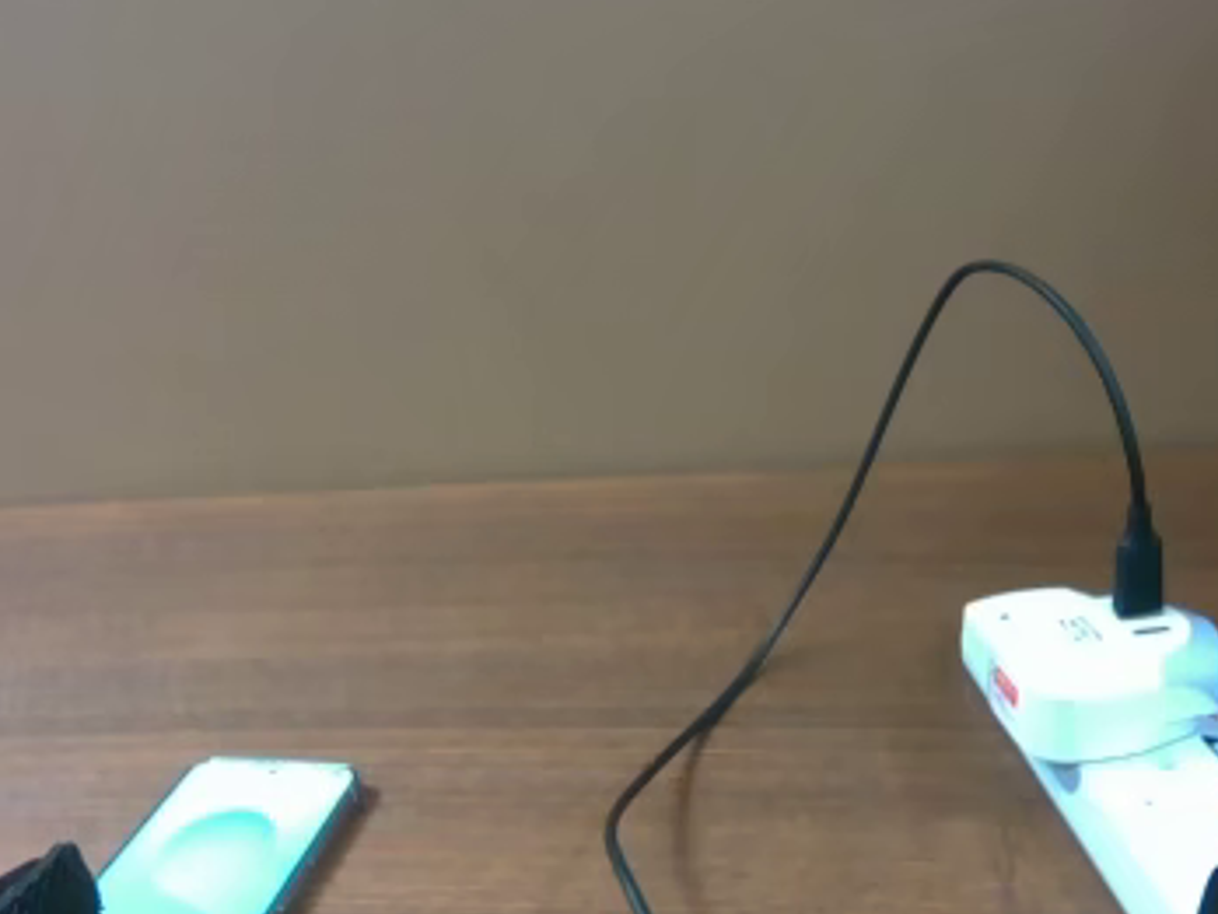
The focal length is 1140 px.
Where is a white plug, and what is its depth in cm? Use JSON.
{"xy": [1100, 681], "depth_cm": 34.1}
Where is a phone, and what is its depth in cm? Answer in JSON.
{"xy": [201, 877], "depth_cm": 36.8}
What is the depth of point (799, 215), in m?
0.583
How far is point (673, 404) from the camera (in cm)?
63.4
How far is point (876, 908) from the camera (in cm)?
33.9
